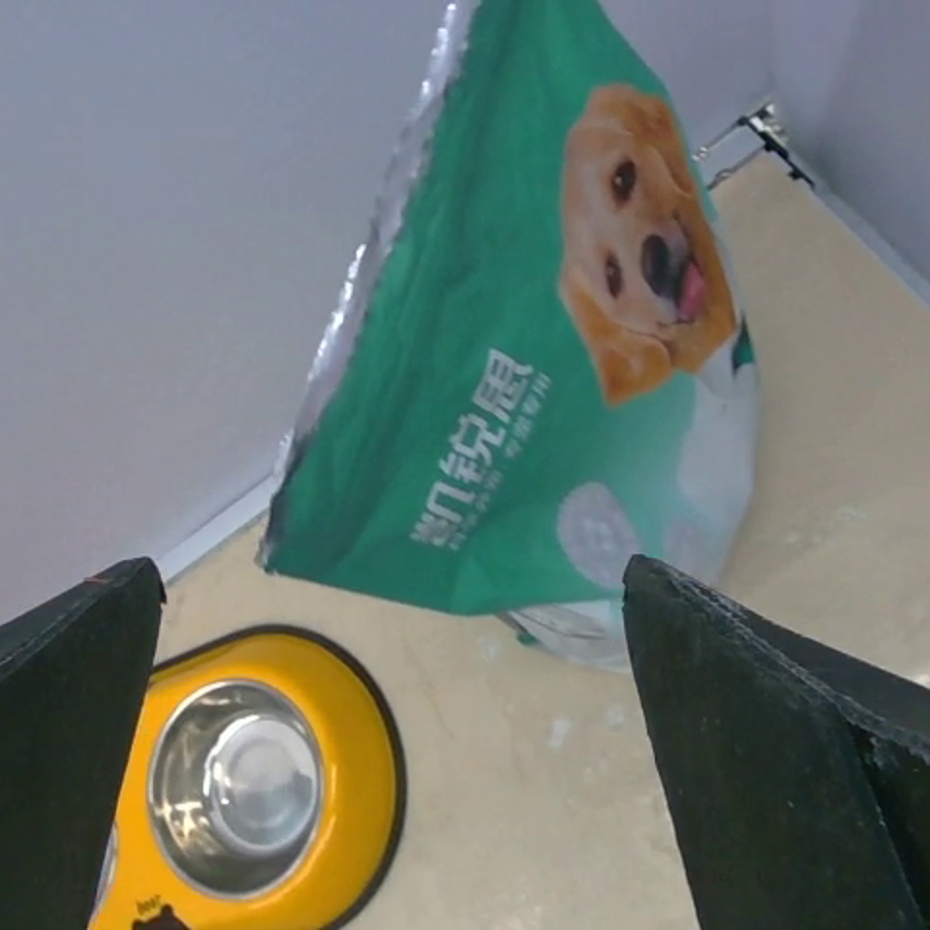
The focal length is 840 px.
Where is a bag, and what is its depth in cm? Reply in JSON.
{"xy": [524, 436], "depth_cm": 26.9}
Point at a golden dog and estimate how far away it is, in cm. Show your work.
Position in the image: (642, 276)
Edge pixels: (587, 101), (670, 374)
Size in pixels = √((670 - 587)² + (374 - 101)²) = 285 px
True size ≈ 10.2 cm
Distance = focal length × true size / size in pixels = 840 × 10.2 / 285 = 30.1 cm
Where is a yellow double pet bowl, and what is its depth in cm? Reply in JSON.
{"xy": [260, 808], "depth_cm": 58.7}
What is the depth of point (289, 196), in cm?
46.3
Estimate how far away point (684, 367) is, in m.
0.326
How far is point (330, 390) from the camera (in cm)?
21.1
